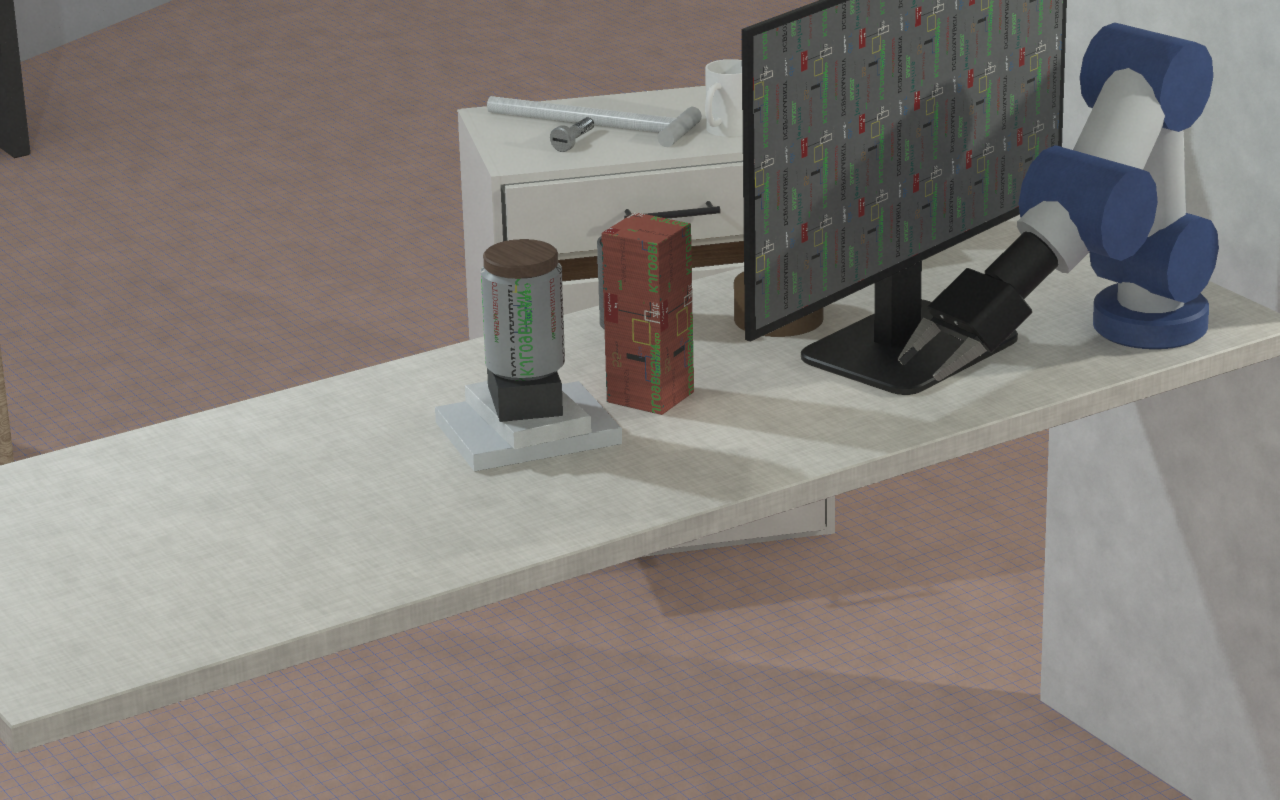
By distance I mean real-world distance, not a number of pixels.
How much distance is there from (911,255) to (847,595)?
125.4cm

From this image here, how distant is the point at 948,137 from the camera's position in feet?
11.70

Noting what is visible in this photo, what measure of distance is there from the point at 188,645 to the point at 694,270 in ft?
5.58

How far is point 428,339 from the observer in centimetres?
565.9

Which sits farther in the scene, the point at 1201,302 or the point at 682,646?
the point at 682,646

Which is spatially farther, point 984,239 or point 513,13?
point 513,13

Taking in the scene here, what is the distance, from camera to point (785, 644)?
4608mm

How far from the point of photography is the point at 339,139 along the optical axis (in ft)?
21.76

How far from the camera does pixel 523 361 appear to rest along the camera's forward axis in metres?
3.36

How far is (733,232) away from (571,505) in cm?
144.6

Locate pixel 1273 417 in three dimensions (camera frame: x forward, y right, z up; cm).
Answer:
(386.6, 77.6, -2.1)

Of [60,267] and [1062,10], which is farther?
[60,267]

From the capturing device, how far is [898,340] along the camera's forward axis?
361.7 centimetres

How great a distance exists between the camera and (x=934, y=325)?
11.155ft

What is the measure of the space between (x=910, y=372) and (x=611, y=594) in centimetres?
130.6

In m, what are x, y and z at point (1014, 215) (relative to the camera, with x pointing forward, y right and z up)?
(3.708, 0.440, 0.217)

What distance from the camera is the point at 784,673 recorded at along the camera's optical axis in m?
4.53
